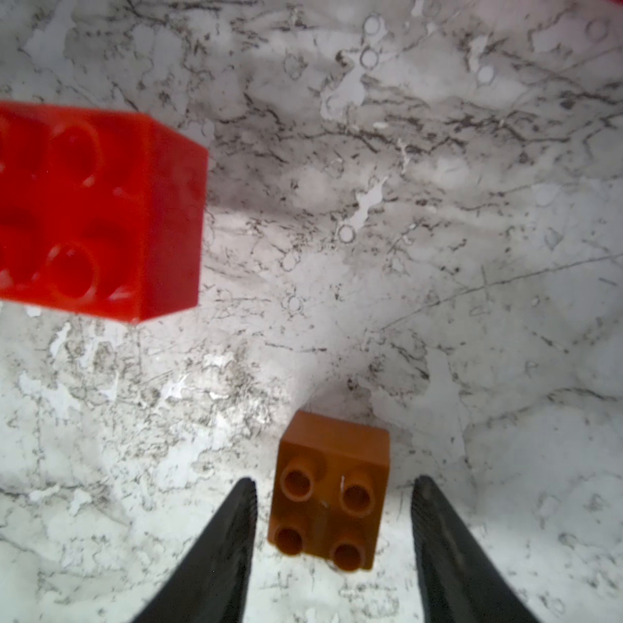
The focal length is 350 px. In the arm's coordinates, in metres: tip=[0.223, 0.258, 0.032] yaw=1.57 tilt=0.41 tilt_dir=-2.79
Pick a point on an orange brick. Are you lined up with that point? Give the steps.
Orange brick: pixel (328, 517)
Going straight down, the gripper lands at: (338, 501)
Error right in the image ~ -0.002 m
Error up in the image ~ -0.005 m
Image right, in the arm's axes = (cos(yaw), sin(yaw)) = (cos(1.57), sin(1.57)) = (0.001, 1.000)
Image up, in the arm's axes = (-sin(yaw), cos(yaw)) = (-1.000, 0.001)
Move = error right * image right + error up * image up = -0.002 * (0.001, 1.000) + (-0.005) * (-1.000, 0.001) = (0.005, -0.002) m
Goal = tip + move = (0.223, 0.258) + (0.005, -0.002) = (0.228, 0.256) m
Length of the move = sqrt(0.005**2 + (-0.002)**2) = 0.005 m
Lined up (within 0.02 m)? 0.005 < 0.02, so yes
